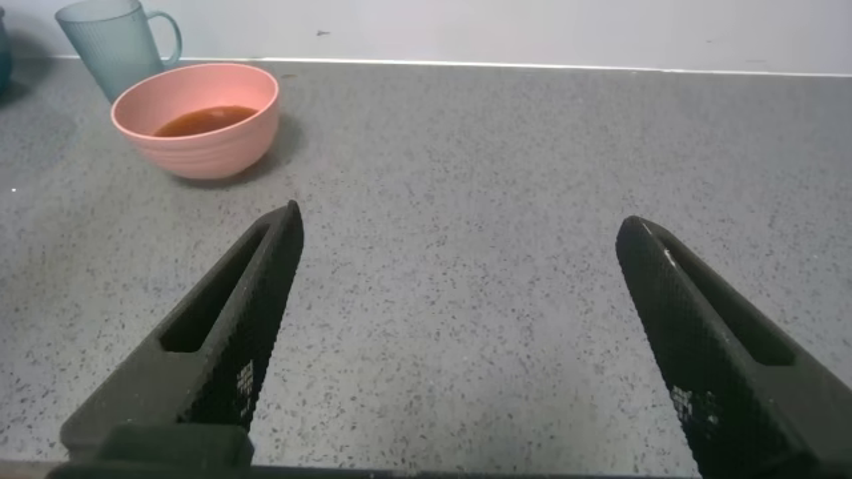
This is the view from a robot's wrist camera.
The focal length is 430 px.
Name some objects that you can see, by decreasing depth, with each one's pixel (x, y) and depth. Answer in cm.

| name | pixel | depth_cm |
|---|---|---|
| blue translucent mug | [112, 37] | 44.2 |
| pink bowl | [151, 103] | 42.8 |

